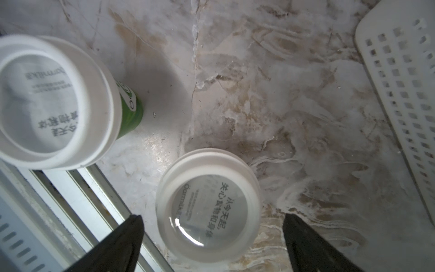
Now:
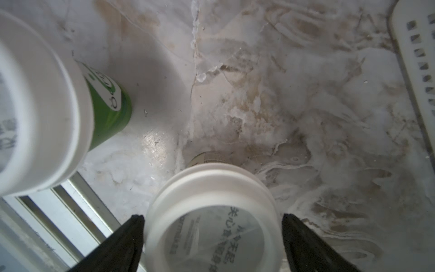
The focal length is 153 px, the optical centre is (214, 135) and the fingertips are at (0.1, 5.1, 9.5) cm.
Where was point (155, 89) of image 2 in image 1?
[163, 95]
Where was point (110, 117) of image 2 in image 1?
[129, 115]
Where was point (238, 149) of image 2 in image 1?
[232, 145]
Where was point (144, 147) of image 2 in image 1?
[153, 143]
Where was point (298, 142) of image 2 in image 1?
[284, 139]
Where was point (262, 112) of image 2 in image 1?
[251, 114]
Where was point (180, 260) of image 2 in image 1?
[183, 224]
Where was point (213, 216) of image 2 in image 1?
[209, 189]
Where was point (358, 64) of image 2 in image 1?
[331, 73]
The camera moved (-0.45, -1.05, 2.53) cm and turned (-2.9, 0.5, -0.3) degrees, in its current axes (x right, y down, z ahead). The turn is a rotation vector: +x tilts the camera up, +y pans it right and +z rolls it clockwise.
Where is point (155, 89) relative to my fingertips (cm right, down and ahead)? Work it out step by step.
Same point in image 1: (163, 95)
Lens distortion: small
Without the rotation = (163, 95) rotated by (2.9, -0.5, 0.3) degrees = (161, 86)
Parallax in x = 161 − 155 = 6 px, too small to triangulate
Estimated depth ≈ 13.0 cm
Right of the camera ≈ -5.0 cm
Down from the camera ≈ -3.7 cm
Offset = (right, down, depth) − fingertips = (-5.0, -3.7, 13.0) − (0.1, 5.1, 9.5) = (-5.1, -8.8, 3.5) cm
Is that point where the fingertips would close? no
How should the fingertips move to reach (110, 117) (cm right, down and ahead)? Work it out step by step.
Same point in image 1: (129, 115)
Lens distortion: small
Without the rotation = (129, 115) rotated by (2.9, -0.5, 0.3) degrees = (127, 106)
Parallax in x = 127 − 110 = 17 px
Pixels from centre = 127 − 214 = -87 px
Depth = (focal length × move right − pixels from centre × move ahead) / parallax = (153 × (-0.45) − (-87) × 2.53) / 17 = (-68.85 − (-220.11)) / 17 = 151.26 / 17 = 8.9 cm
Right of the camera = (x − centre x) × depth / focal length = (110 − 214) × 8.9 / 153 = -6.0 cm
Down from the camera = (y − centre y) × depth / focal length = (117 − 135) × 8.9 / 153 = -1.0 cm
Offset = (right, down, depth) − fingertips = (-6.0, -1.0, 8.9) − (0.1, 5.1, 9.5) = (-6.1, -6.1, -0.6) cm
Is that point where the fingertips would close? no
